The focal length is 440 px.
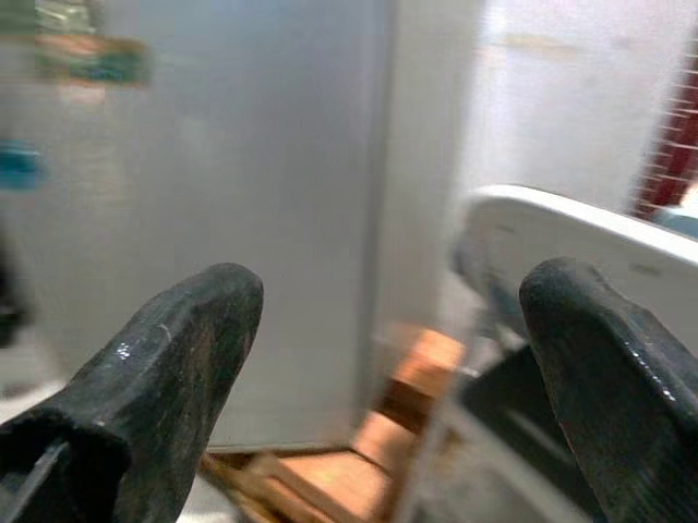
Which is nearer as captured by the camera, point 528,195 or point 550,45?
point 528,195

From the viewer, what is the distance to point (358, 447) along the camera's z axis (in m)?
0.779

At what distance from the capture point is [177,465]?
66 mm

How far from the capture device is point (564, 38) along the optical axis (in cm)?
70.5

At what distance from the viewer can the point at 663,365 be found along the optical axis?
0.062m

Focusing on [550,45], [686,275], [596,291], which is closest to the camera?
[596,291]

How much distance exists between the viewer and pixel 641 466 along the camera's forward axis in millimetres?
63

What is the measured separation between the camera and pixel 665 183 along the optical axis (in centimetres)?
67.3

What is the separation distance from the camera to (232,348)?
8.4 cm

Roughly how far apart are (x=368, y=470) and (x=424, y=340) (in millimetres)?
310

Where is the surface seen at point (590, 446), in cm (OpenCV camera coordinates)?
(4.1, 3.2, 7.4)

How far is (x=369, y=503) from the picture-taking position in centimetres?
70.5

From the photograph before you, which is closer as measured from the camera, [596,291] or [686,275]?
[596,291]

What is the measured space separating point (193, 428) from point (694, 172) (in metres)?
0.798

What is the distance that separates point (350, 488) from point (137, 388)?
764mm

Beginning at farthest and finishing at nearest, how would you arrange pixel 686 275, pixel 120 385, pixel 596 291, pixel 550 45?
pixel 550 45 > pixel 686 275 > pixel 596 291 > pixel 120 385

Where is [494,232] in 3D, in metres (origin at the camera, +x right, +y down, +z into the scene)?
(0.137, -0.021, 0.414)

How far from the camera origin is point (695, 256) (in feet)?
0.861

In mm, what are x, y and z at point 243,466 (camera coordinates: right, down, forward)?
(-215, 436, 905)

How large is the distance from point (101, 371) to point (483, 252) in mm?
433

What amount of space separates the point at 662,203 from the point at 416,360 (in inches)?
20.34

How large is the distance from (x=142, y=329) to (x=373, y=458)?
0.783 m

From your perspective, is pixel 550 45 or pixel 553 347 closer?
pixel 553 347
